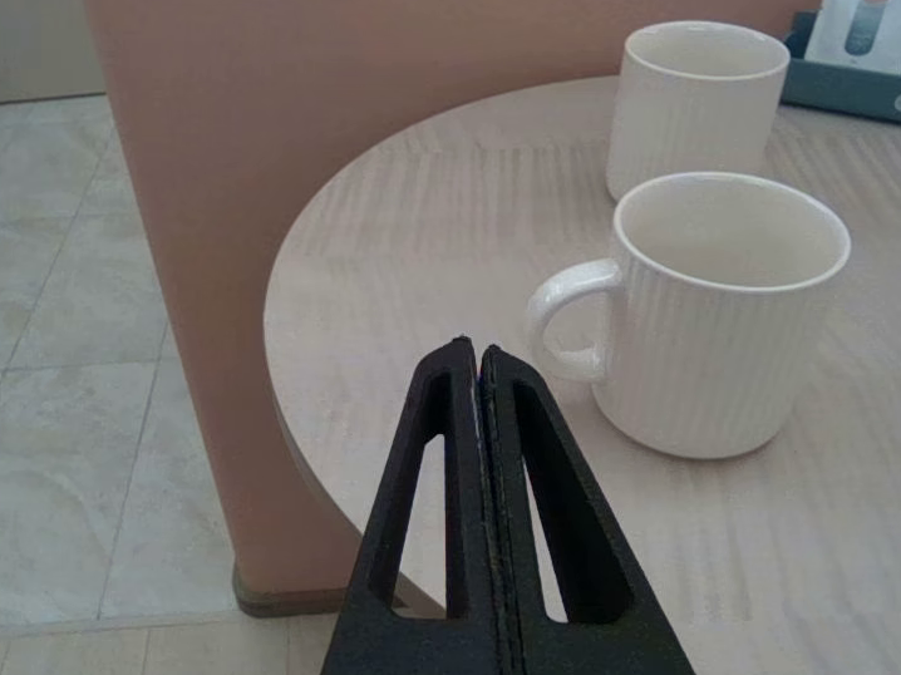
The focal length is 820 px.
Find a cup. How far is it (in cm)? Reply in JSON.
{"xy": [694, 106], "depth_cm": 43.6}
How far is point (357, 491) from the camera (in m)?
0.339
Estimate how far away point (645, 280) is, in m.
0.303
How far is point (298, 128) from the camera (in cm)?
66.3
